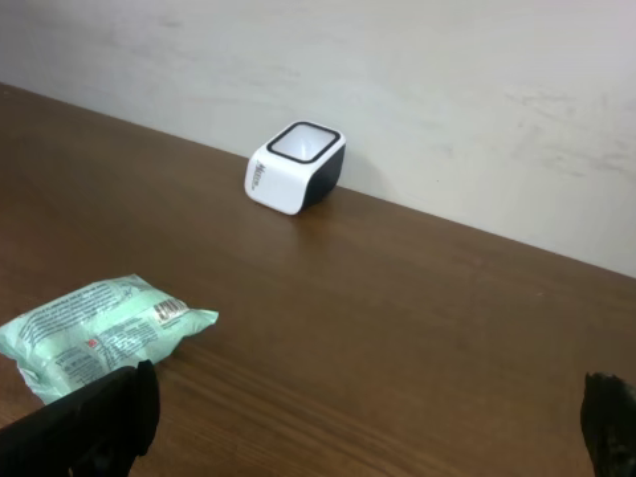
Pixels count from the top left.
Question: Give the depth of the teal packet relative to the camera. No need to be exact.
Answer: 11 inches

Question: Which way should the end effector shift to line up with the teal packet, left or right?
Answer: left

